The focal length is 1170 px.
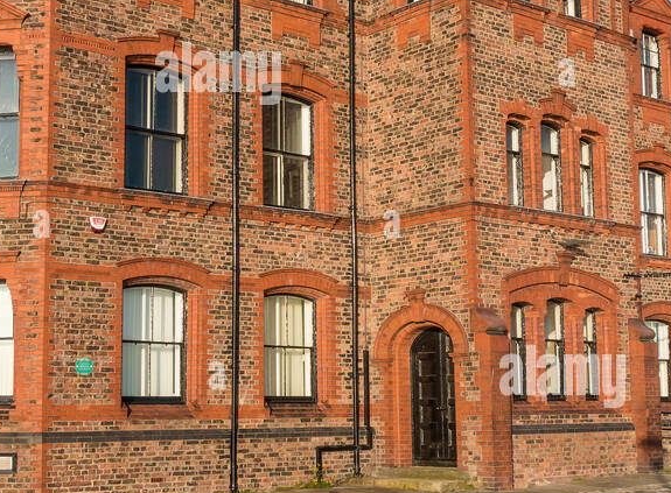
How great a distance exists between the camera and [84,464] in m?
18.1

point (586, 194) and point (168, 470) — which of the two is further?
point (586, 194)

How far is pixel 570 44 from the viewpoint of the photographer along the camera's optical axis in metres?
24.1

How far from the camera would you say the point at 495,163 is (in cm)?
2200

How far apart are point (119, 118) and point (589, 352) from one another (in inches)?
414

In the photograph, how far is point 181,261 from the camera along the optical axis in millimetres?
19841

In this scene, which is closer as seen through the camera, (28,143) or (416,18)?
(28,143)

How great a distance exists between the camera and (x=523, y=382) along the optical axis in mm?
21943

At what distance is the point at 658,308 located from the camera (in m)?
30.0

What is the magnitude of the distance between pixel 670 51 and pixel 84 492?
20.7 meters

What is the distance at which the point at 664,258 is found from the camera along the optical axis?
101 feet

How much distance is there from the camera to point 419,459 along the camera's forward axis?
2235cm

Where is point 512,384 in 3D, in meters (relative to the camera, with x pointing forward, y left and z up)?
(21.57, -3.12, -2.41)

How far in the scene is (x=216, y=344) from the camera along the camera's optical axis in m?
20.2

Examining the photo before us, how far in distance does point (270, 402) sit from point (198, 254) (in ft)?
10.0

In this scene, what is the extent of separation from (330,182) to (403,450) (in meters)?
5.14

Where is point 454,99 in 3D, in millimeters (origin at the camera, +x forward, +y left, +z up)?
(21821, -2199, 2731)

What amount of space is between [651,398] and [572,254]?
3736mm

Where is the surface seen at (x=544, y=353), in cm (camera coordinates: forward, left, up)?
(2259, -385, -196)

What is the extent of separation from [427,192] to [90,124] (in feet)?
22.0
